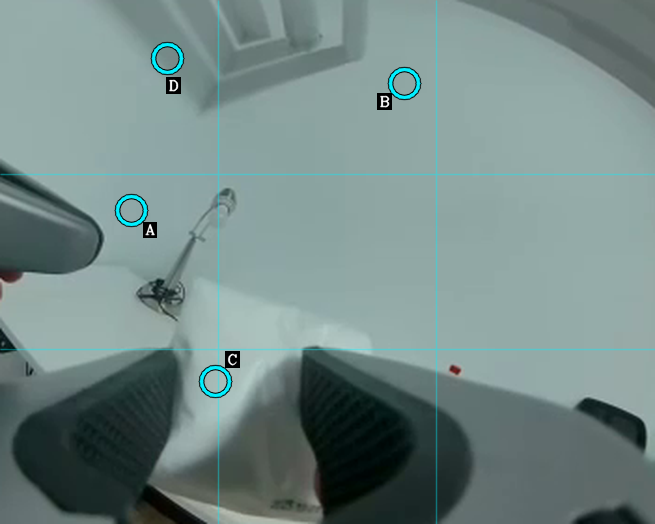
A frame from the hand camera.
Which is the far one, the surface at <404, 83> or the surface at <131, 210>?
The more distant is the surface at <404, 83>.
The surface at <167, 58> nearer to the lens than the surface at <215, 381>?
no
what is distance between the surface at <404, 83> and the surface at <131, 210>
They're about 1.093 m apart.
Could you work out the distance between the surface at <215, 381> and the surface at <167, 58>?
Around 0.991 m, point to point.
